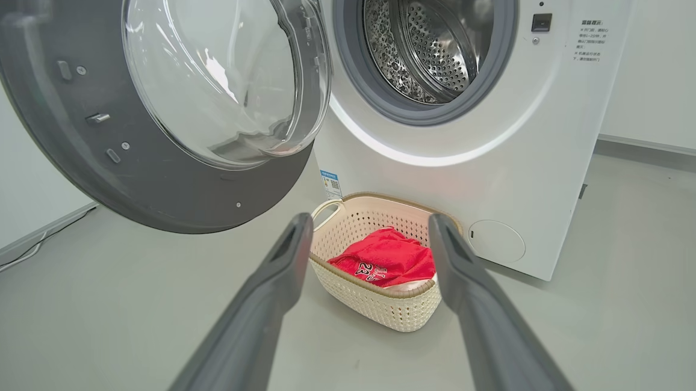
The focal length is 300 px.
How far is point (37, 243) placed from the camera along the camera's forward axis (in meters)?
1.00

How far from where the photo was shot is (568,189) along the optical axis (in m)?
0.43

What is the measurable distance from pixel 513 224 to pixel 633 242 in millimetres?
331

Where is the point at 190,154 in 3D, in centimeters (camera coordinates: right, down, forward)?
(-18.9, -4.8, 36.4)

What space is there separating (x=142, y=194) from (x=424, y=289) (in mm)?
374

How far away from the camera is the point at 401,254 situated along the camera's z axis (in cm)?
54.4

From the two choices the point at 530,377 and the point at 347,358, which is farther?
the point at 347,358

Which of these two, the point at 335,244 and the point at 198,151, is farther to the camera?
the point at 335,244

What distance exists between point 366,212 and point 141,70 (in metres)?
0.47

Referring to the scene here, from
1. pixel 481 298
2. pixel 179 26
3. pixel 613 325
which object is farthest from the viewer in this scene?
pixel 613 325

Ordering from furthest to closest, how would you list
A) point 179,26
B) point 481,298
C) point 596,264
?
point 596,264 > point 179,26 > point 481,298

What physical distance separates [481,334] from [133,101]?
0.36 m

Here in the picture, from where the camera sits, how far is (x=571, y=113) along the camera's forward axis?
15.11 inches

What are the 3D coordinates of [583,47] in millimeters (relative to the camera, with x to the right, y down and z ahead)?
(276, -175, 343)

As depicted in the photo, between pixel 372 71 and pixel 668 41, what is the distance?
73.9 cm

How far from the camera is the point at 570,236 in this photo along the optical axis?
64.5cm

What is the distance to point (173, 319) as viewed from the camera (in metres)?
0.63

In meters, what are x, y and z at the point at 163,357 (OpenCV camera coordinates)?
(-0.358, 0.312, 0.551)

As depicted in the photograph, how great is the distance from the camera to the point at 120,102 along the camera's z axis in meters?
0.29

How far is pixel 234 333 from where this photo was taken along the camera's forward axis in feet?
0.21

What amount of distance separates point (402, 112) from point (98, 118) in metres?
0.45

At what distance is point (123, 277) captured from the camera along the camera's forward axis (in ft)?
2.56

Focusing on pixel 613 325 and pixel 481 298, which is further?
pixel 613 325
